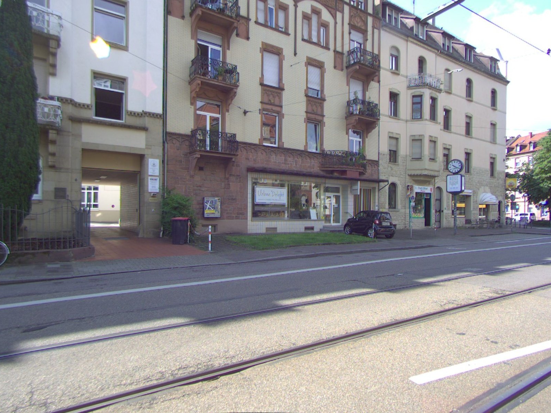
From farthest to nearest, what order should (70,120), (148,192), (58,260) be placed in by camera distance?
(148,192), (70,120), (58,260)

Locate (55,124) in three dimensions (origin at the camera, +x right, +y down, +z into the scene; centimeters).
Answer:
(-901, -326, 1349)

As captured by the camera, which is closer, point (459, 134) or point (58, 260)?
point (58, 260)

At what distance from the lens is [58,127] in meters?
13.8

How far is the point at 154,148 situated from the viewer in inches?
640

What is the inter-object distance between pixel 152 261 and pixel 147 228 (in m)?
6.93

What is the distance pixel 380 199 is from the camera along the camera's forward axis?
26.5 m

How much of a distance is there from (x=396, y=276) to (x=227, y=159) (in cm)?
1233

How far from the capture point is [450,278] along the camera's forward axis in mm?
7803

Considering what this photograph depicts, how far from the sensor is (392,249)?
46.7 ft

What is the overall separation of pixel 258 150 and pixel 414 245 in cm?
975

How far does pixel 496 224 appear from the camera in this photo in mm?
34082

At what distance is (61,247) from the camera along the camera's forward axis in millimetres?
9082

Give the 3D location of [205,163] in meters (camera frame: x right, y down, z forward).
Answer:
(-3.81, -2.24, 18.11)

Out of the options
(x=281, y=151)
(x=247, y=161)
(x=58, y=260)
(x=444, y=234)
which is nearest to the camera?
(x=58, y=260)

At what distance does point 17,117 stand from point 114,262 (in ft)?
15.2

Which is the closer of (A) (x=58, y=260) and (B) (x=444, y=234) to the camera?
(A) (x=58, y=260)

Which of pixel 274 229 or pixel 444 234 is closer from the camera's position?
pixel 274 229

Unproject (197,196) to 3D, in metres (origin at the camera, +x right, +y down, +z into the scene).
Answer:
(-4.13, -0.54, 17.80)

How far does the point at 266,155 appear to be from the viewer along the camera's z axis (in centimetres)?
2037

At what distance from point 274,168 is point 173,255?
994cm

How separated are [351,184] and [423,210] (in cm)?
996

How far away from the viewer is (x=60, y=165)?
13.9 m
